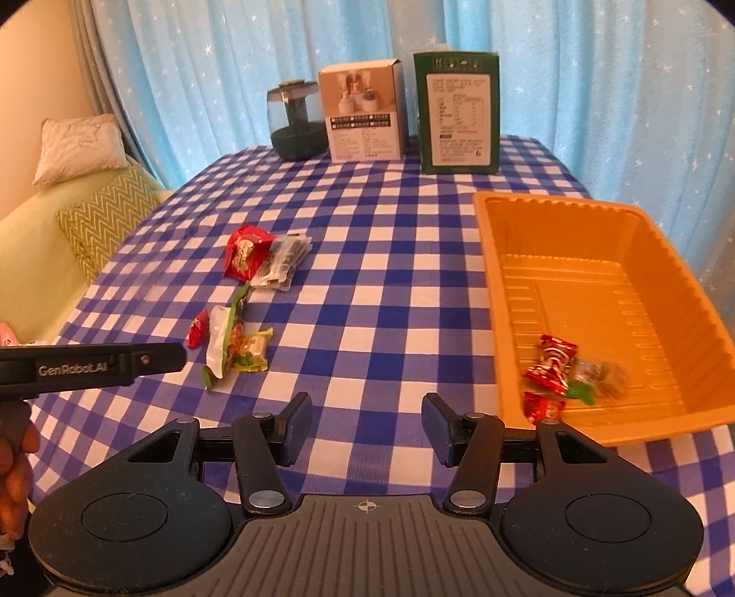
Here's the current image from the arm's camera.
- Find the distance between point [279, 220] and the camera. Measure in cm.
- 46.3 cm
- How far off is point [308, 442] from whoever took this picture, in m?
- 0.234 m
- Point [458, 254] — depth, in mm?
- 366 mm
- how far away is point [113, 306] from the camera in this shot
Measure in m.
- 0.385 m
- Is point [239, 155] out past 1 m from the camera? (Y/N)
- N
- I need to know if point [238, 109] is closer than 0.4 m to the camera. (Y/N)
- N
